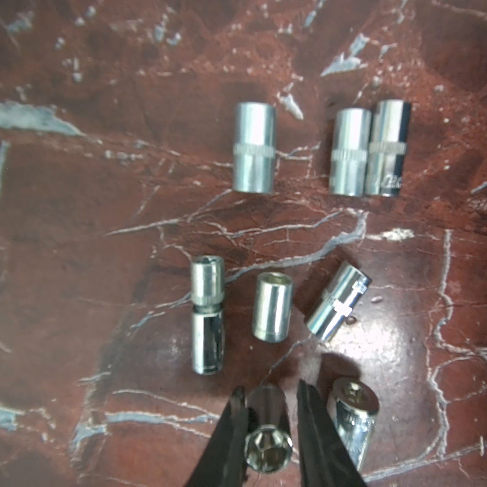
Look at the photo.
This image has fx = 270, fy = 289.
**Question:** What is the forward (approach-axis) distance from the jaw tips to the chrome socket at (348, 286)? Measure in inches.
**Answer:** about 0.5 in

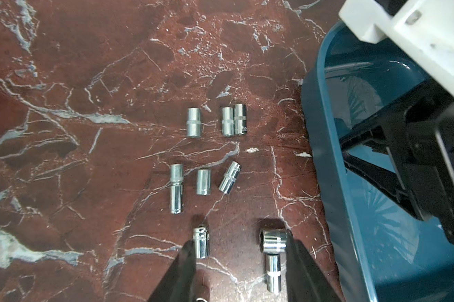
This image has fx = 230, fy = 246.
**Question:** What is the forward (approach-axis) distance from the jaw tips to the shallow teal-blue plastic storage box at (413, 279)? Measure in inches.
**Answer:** about 2.4 in

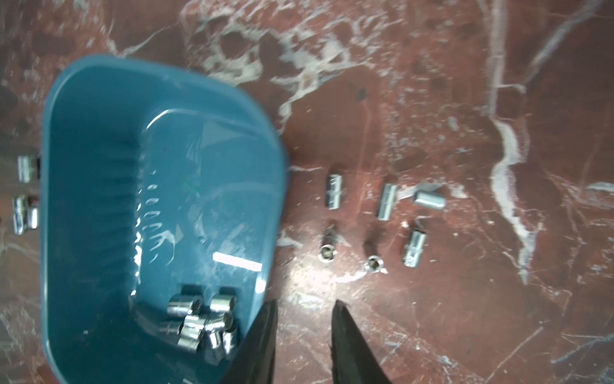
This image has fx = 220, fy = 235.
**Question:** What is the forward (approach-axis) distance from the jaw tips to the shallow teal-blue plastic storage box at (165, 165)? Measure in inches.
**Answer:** about 4.9 in

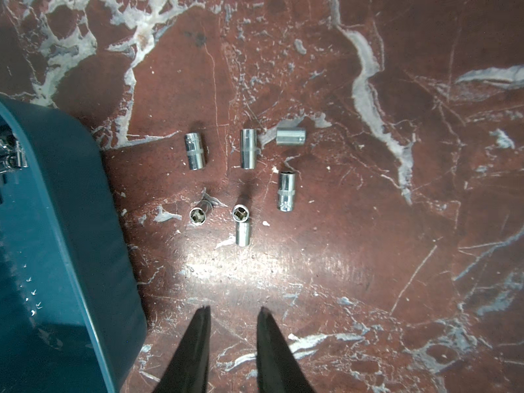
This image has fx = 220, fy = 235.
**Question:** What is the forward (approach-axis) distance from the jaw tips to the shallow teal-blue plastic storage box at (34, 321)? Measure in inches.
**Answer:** about 3.6 in

